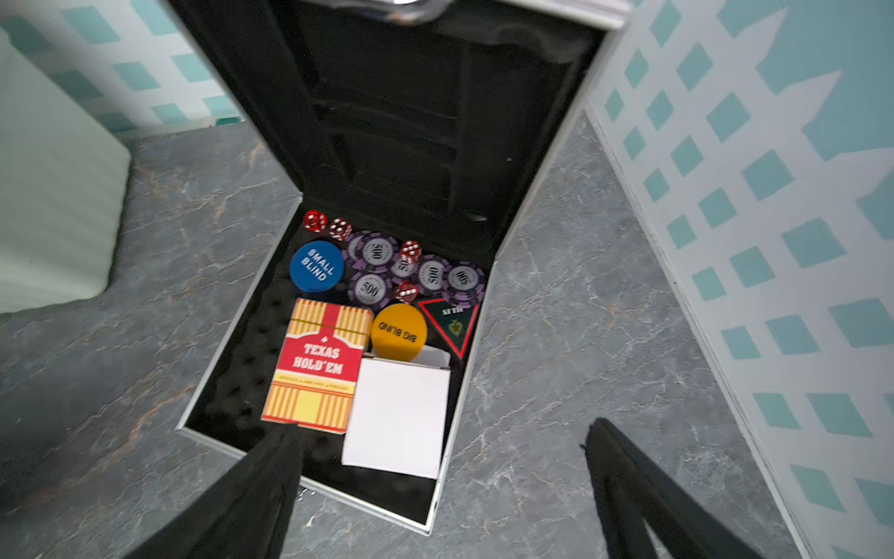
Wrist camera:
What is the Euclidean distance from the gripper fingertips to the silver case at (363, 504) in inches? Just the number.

7.3

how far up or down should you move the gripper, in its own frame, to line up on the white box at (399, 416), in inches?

down by 4.5

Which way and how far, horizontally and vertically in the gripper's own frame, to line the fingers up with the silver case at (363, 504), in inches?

left by 2.3 / down by 6.3

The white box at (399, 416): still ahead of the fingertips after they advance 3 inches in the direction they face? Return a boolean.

True

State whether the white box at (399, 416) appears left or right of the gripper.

left

